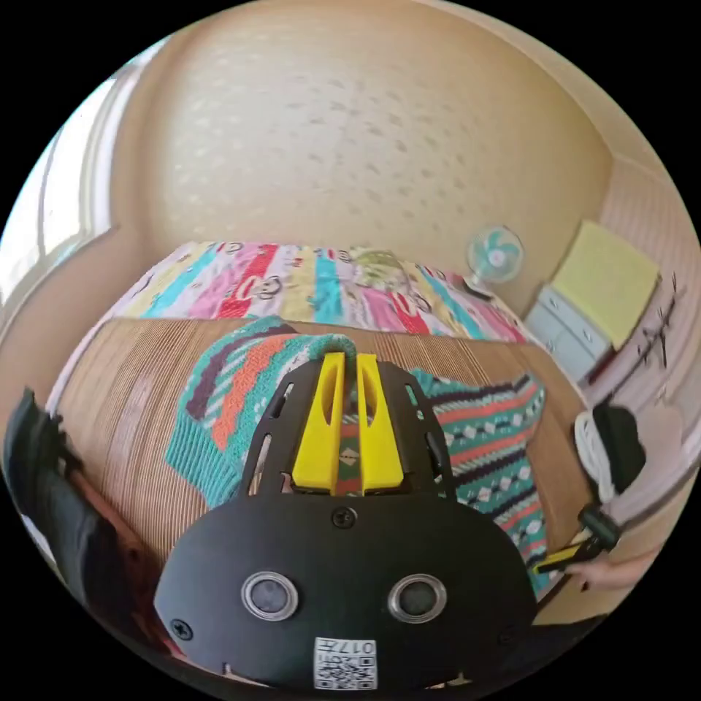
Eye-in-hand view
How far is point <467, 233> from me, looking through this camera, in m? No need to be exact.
1.24 m
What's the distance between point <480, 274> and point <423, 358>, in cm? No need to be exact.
104 cm
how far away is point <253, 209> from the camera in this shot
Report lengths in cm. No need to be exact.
105 cm
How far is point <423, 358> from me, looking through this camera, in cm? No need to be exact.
69 cm
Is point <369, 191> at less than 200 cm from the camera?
Yes
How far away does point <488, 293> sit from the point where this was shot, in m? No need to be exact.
1.28 m
